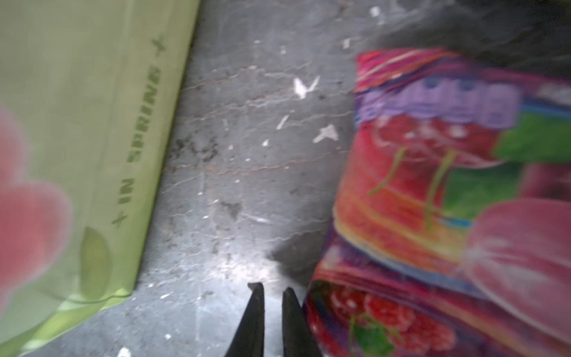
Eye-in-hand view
| d(the surface at (158,296), the surface at (215,194)) | 7.9 centimeters |
| the surface at (87,114) z distance from camera | 6.2 centimeters |
| depth reading for the surface at (298,25) | 9.8 centimeters |
| the surface at (158,296) depth from viewpoint | 13.0 centimeters |
| camera range to the surface at (95,177) | 7.2 centimeters |
| distance from camera to the surface at (91,323) | 14.6 centimeters |
| farther from camera (the surface at (472,55) vs the surface at (215,194)) | The surface at (215,194) |
